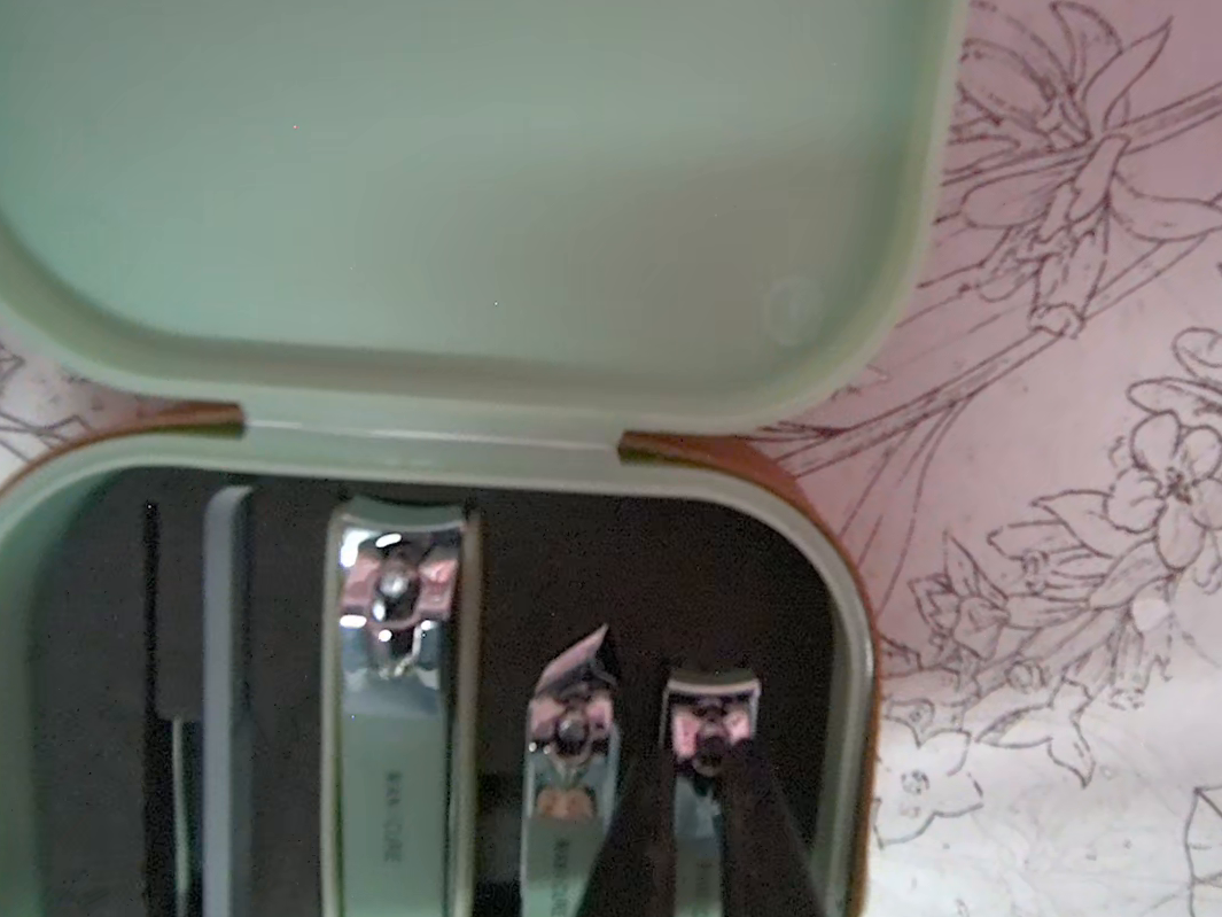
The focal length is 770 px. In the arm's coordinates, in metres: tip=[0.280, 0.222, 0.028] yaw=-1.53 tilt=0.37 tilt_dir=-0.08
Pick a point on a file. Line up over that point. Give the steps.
File: pixel (227, 750)
Going straight down, the gripper lands at: (703, 789)
Offset right in the image ≈ -0.059 m
Offset up in the image ≈ 0.003 m
Image right, in the arm's axes = (cos(yaw), sin(yaw)) = (cos(-1.53), sin(-1.53)) = (0.041, -0.999)
Image up, in the arm's axes = (-sin(yaw), cos(yaw)) = (0.999, 0.041)
Move = offset right · image right + offset up · image up = -0.059 · (0.041, -0.999) + 0.003 · (0.999, 0.041) = (0.001, 0.059) m
New position = tip + move = (0.280, 0.222) + (0.001, 0.059) = (0.281, 0.281) m
Distance to move = √(0.001² + 0.059²) = 0.059 m
Lined up already (within 0.02 m)? 0.059 ≥ 0.02, so no
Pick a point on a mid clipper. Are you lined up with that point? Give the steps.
Mid clipper: pixel (569, 750)
Going straight down, the gripper lands at: (703, 789)
Offset right in the image ≈ -0.017 m
Offset up in the image ≈ 0.002 m
Image right, in the arm's axes = (cos(yaw), sin(yaw)) = (cos(-1.53), sin(-1.53)) = (0.041, -0.999)
Image up, in the arm's axes = (-sin(yaw), cos(yaw)) = (0.999, 0.041)
Move = offset right · image right + offset up · image up = -0.017 · (0.041, -0.999) + 0.002 · (0.999, 0.041) = (0.001, 0.017) m
New position = tip + move = (0.280, 0.222) + (0.001, 0.017) = (0.281, 0.239) m
Distance to move = √(0.001² + 0.017²) = 0.017 m
Lined up (within 0.02 m)? 0.017 < 0.02, so yes
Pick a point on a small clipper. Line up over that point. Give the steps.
Small clipper: pixel (711, 723)
Going straight down, the gripper lands at: (703, 789)
Offset right in the image ≈ 0.001 m
Offset up in the image ≈ 0.006 m
Image right, in the arm's axes = (cos(yaw), sin(yaw)) = (cos(-1.53), sin(-1.53)) = (0.041, -0.999)
Image up, in the arm's axes = (-sin(yaw), cos(yaw)) = (0.999, 0.041)
Move = offset right · image right + offset up · image up = 0.001 · (0.041, -0.999) + 0.006 · (0.999, 0.041) = (0.006, -0.001) m
New position = tip + move = (0.280, 0.222) + (0.006, -0.001) = (0.286, 0.221) m
Distance to move = √(0.006² + (-0.001)²) = 0.006 m
Lined up already (within 0.02 m)? 0.006 < 0.02, so yes
